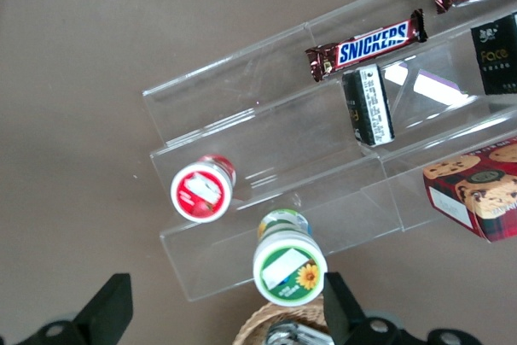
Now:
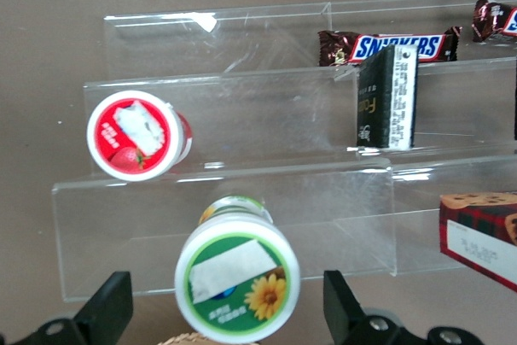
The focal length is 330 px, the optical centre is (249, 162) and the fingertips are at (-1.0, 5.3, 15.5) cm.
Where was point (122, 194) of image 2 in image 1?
[203, 228]
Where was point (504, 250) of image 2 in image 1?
[459, 207]
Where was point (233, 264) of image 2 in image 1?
[284, 264]
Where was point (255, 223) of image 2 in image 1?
[290, 238]
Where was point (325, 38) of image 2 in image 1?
[312, 54]
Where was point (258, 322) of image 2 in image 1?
[308, 291]
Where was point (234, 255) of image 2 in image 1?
[283, 259]
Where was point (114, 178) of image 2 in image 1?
[197, 222]
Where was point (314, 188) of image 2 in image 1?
[328, 189]
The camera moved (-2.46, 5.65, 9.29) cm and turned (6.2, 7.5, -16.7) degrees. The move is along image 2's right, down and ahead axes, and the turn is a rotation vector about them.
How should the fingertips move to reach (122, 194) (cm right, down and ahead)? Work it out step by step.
In image 1: (203, 228)
Lens distortion: small
Corrected for the turn = (203, 228) rotated by (-6.2, -7.5, 16.7) degrees = (133, 245)
Shift in y = 245 - 194 = 51 px
Pixels from centre = 245 - 162 = 83 px
Depth = (focal length * move down - pixels from centre * move ahead) / shift = (330 * 5.65 - 83 * 9.29) / 51 = (1864.5 - 771.07) / 51 = 1093.43 / 51 = 21.4 cm
Right of the camera = (x - centre x) * depth / focal length = (122 - 249) * 21.4 / 330 = -8.2 cm
Down from the camera = (y - centre y) * depth / focal length = (194 - 162) * 21.4 / 330 = 2.1 cm
Offset = (right, down, depth) - fingertips = (-8.2, 2.1, 21.4) - (-1.0, 5.3, 15.5) = (-7.2, -3.2, 5.9) cm
Would closing now pinch that exact spot? no
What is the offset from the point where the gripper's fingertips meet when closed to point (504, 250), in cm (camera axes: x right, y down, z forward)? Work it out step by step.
In image 1: (459, 207)
Lens distortion: small
Corrected for the turn = (459, 207) rotated by (-6.2, -7.5, 16.7) degrees = (383, 290)
Shift in x = 383 - 504 = -121 px
Pixels from centre = 383 - 249 = 134 px
Depth = (focal length * move right - pixels from centre * move ahead) / shift = (330 * (-2.46) - 134 * 9.29) / (-121) = (-811.8 - 1244.86) / (-121) = -2056.66 / (-121) = 17.0 cm
Right of the camera ≈ 13.3 cm
Down from the camera ≈ 4.6 cm
Offset = (right, down, depth) - fingertips = (13.3, 4.6, 17.0) - (-1.0, 5.3, 15.5) = (14.3, -0.7, 1.5) cm
Would closing now pinch that exact spot? no
